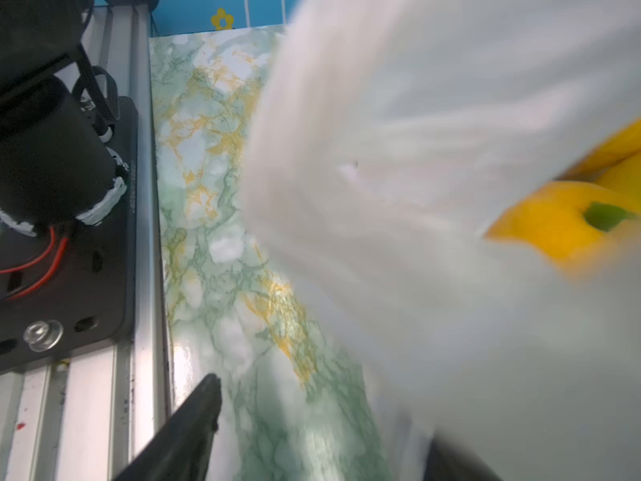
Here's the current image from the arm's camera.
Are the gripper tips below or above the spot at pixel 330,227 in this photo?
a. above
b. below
b. below
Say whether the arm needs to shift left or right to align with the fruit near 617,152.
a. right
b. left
a. right
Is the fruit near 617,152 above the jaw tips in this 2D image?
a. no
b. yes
b. yes
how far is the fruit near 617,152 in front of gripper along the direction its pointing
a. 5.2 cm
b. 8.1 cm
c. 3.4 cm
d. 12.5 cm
b. 8.1 cm
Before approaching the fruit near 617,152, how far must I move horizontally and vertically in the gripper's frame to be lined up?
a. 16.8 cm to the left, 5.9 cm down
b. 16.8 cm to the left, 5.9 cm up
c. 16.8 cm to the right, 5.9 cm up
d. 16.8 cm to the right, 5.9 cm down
c. 16.8 cm to the right, 5.9 cm up
